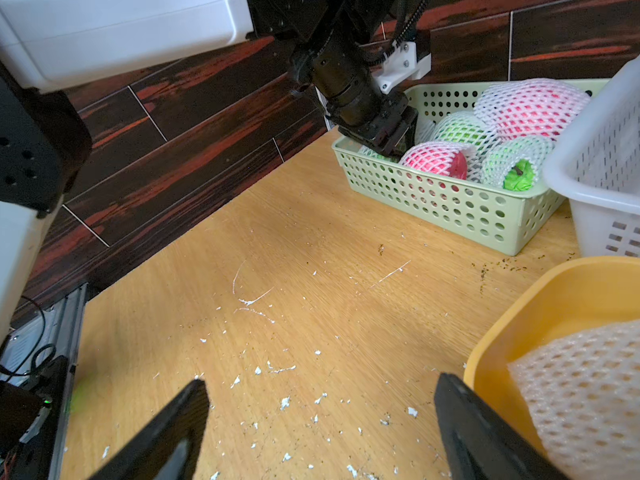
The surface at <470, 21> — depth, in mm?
400 millimeters
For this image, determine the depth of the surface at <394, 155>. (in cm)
36.9 centimeters
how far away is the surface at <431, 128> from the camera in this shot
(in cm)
40.2 centimeters
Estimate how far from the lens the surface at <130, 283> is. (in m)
0.543 meters
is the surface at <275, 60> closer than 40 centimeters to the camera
No
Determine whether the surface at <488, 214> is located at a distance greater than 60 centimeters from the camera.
No
